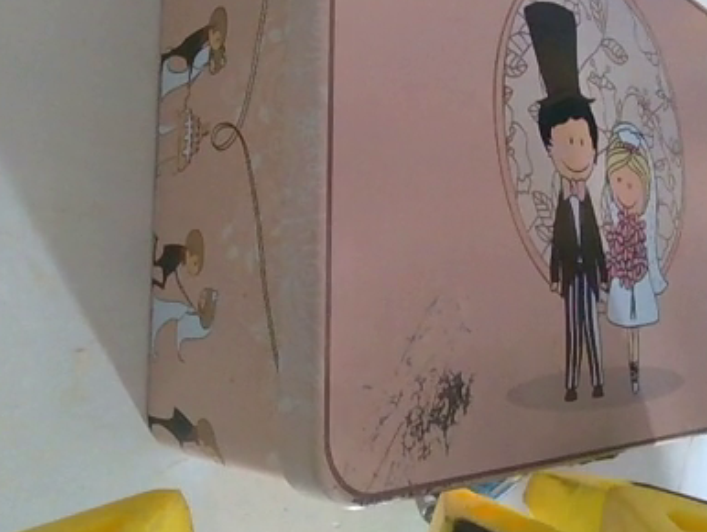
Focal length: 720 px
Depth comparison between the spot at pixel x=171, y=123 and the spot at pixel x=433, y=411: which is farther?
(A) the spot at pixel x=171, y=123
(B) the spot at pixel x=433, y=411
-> A
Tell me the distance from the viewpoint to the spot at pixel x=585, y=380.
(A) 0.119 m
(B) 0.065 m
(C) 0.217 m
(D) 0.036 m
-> C
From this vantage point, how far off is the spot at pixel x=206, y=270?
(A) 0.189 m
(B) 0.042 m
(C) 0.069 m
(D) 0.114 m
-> A
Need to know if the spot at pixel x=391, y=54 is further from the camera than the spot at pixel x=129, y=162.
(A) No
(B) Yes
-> A
